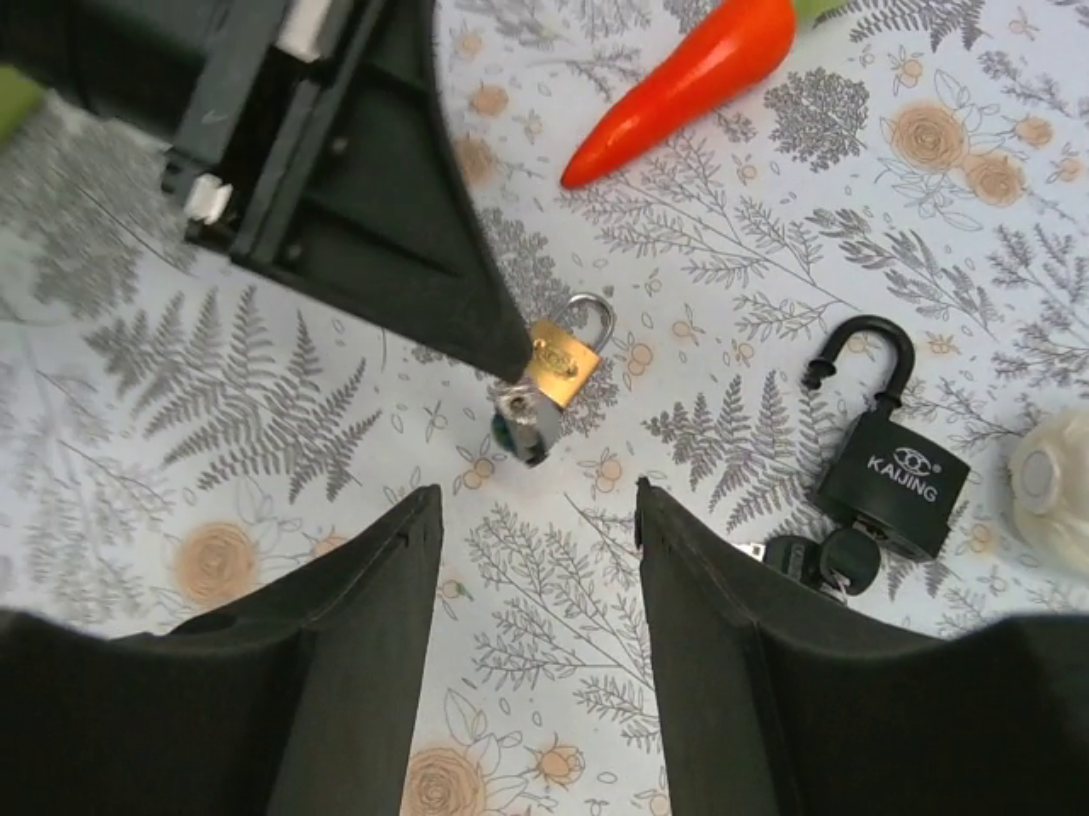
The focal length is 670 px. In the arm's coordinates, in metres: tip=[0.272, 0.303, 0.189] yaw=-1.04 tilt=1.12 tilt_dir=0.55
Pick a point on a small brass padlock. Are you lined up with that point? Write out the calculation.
Small brass padlock: pixel (565, 356)
Going straight down, the gripper lands at: (560, 545)
Gap right in the picture ≈ 0.004 m
Gap up in the picture ≈ 0.088 m
Picture right, in the arm's axes = (cos(yaw), sin(yaw)) = (cos(-1.04), sin(-1.04)) = (0.506, -0.862)
Picture up, in the arm's axes = (-sin(yaw), cos(yaw)) = (0.862, 0.506)
Move = gap right × picture right + gap up × picture up = 0.004 × (0.506, -0.862) + 0.088 × (0.862, 0.506) = (0.078, 0.041) m
Target = tip + move = (0.272, 0.303) + (0.078, 0.041) = (0.350, 0.344) m
Length of the move = √(0.078² + 0.041²) = 0.088 m
Lined up (within 0.02 m)? 0.088 ≥ 0.02, so no
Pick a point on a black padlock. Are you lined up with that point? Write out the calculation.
Black padlock: pixel (889, 478)
Going straight down, the gripper lands at: (560, 545)
Gap right in the picture ≈ 0.149 m
Gap up in the picture ≈ 0.029 m
Picture right, in the arm's axes = (cos(yaw), sin(yaw)) = (cos(-1.04), sin(-1.04)) = (0.506, -0.862)
Picture up, in the arm's axes = (-sin(yaw), cos(yaw)) = (0.862, 0.506)
Move = gap right × picture right + gap up × picture up = 0.149 × (0.506, -0.862) + 0.029 × (0.862, 0.506) = (0.100, -0.114) m
Target = tip + move = (0.272, 0.303) + (0.100, -0.114) = (0.372, 0.189) m
Length of the move = √(0.100² + (-0.114)²) = 0.152 m
Lined up (within 0.02 m)? 0.152 ≥ 0.02, so no
